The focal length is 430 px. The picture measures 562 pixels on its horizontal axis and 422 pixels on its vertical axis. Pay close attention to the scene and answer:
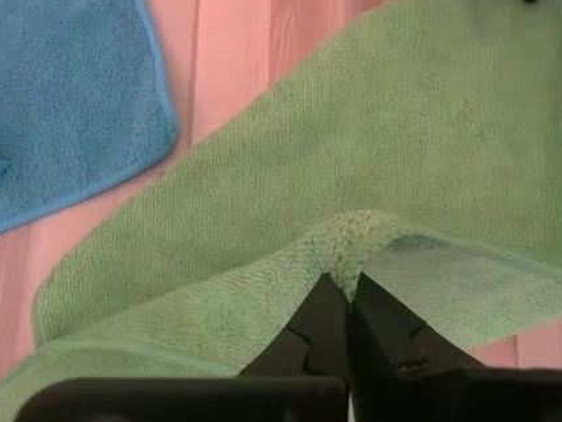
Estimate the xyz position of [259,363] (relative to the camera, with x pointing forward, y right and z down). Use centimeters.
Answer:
(6.3, -0.3, 2.2)

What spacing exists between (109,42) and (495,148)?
230 mm

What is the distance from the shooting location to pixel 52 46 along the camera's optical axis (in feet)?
0.871

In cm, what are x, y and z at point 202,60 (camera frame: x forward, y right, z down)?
(25.6, -4.6, -8.9)

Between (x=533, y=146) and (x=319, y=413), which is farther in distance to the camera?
(x=533, y=146)

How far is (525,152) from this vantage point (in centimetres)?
22.2

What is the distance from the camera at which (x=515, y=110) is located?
22.6cm

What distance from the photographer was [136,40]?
259mm

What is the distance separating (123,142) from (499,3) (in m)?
0.226

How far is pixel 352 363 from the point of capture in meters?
0.084

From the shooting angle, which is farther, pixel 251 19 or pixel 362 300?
pixel 251 19

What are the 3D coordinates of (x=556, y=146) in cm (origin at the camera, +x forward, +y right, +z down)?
(22.1, 14.5, -3.4)

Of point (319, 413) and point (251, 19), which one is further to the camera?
point (251, 19)

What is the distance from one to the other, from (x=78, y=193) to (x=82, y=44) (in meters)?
0.092

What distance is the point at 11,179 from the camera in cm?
25.4

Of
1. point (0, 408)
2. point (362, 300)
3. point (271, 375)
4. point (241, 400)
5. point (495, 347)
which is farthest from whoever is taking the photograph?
point (0, 408)

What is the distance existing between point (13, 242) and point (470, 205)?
0.257 m

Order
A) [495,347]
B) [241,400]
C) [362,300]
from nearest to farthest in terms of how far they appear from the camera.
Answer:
[241,400], [362,300], [495,347]

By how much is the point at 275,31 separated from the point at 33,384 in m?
0.236

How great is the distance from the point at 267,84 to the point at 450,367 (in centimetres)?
21.4

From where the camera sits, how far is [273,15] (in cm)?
25.4

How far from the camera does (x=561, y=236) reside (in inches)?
8.39

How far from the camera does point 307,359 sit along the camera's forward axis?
63 mm
